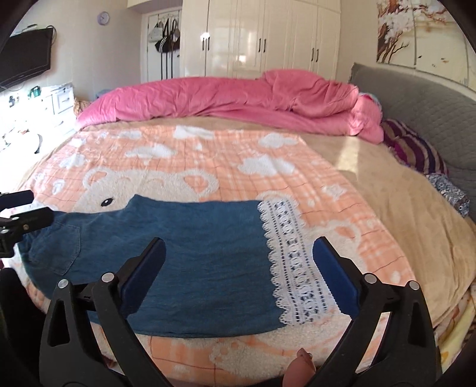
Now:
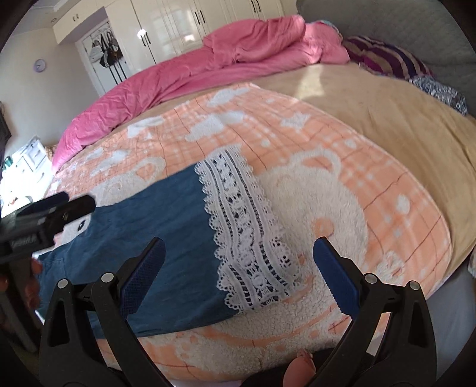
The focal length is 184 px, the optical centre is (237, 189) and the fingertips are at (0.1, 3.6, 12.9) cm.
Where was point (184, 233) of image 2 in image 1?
[244, 257]
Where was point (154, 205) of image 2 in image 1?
[211, 221]
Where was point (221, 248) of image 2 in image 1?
[277, 277]
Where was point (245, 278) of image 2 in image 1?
[298, 302]
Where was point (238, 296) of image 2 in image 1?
[290, 314]
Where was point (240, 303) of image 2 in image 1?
[290, 319]
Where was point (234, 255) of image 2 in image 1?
[289, 285]
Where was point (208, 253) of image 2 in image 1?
[263, 279]
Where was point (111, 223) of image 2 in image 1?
[155, 220]
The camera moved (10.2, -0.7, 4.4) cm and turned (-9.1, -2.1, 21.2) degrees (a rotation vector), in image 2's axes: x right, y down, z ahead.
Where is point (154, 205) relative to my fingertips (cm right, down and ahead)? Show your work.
Match in image 1: (211, 221)
Lens distortion: too large to triangulate
Estimated depth ≈ 24.4 cm
Right of the camera ≈ -12.0 cm
Down from the camera ≈ 2.3 cm
Offset = (right, down, depth) - fingertips = (-12.0, 2.3, 24.4) - (0.1, 3.6, 12.9) = (-12.1, -1.3, 11.5) cm
Is that point where the fingertips would close? no
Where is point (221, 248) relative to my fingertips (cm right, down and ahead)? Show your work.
Match in image 1: (277, 277)
Lens distortion: too large to triangulate
Estimated depth ≈ 17.5 cm
Right of the camera ≈ -1.6 cm
Down from the camera ≈ 5.8 cm
Offset = (right, down, depth) - fingertips = (-1.6, 5.8, 17.5) - (0.1, 3.6, 12.9) = (-1.7, 2.2, 4.6) cm
Is that point where the fingertips would close? no
